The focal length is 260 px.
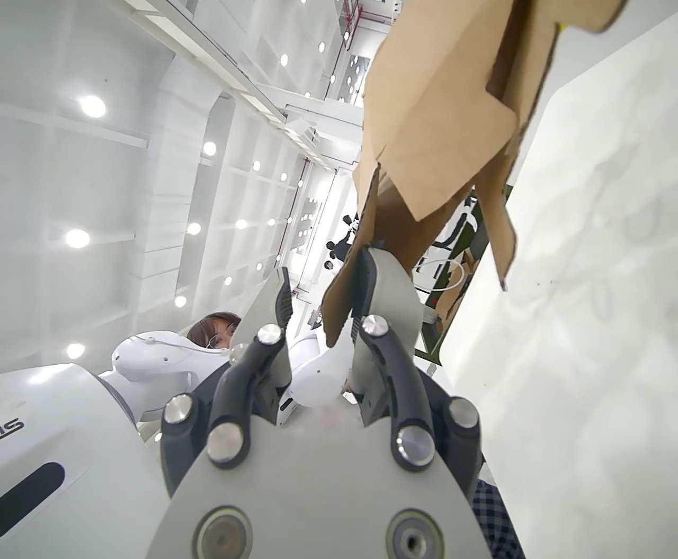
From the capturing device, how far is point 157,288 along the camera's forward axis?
13.537 ft

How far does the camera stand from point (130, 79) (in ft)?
9.98

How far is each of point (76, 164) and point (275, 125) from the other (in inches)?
135.61

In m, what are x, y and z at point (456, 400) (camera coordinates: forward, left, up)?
(0.070, -0.037, -0.038)

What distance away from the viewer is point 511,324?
1.218 ft

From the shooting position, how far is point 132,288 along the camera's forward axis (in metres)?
3.86

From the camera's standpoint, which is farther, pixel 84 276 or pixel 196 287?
pixel 196 287

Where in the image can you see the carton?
(435,106)

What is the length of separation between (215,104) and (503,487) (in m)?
5.44

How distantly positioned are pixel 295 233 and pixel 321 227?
737 mm

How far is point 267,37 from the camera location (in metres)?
4.04

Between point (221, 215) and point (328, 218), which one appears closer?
point (221, 215)

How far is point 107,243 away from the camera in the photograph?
11.078ft

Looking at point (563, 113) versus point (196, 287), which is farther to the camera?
point (196, 287)

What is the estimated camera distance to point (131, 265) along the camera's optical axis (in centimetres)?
382.0

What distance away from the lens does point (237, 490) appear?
0.05 metres

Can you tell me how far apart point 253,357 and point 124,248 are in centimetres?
463.6

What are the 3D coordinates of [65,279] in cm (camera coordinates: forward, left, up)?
(302.6, 333.7, -15.1)
